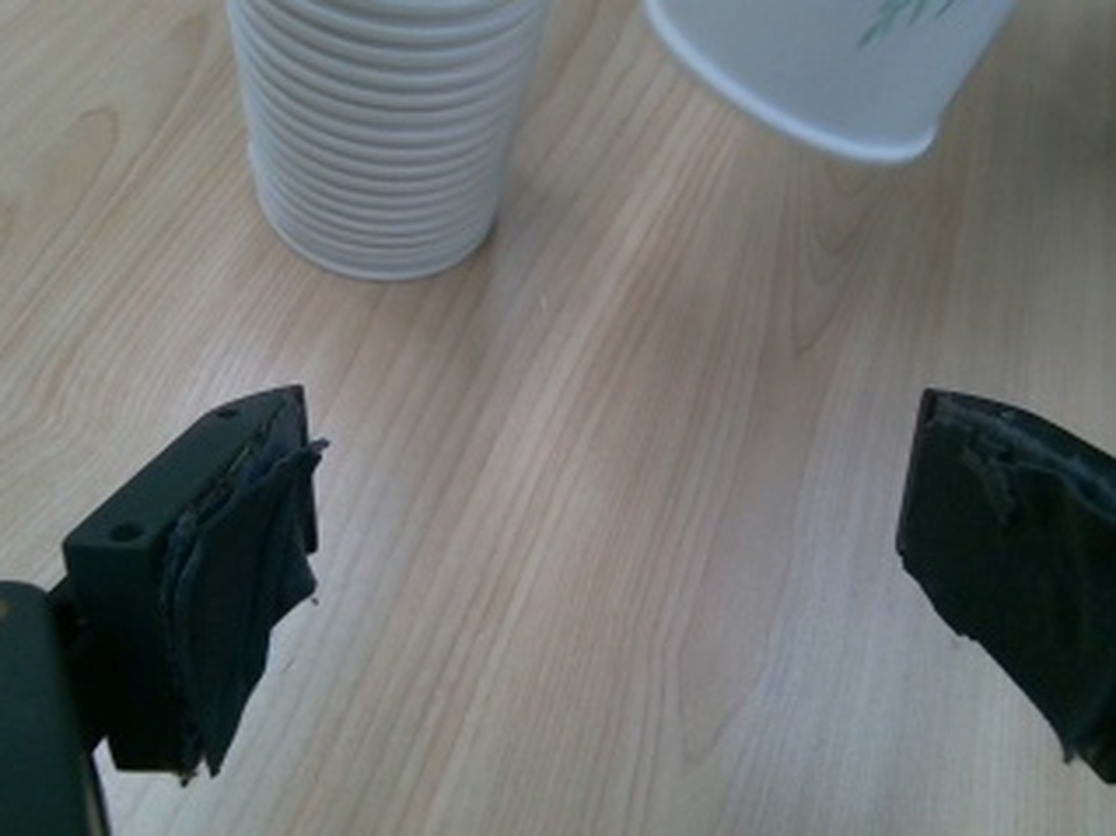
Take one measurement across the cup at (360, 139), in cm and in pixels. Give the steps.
Actual span ≈ 6.6 cm
Endpoints: (250, 139), (512, 139)
Span in pixels = 512 - 250 = 262 px
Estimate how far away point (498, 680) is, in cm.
17.8
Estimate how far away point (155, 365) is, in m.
0.19
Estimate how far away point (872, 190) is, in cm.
28.1
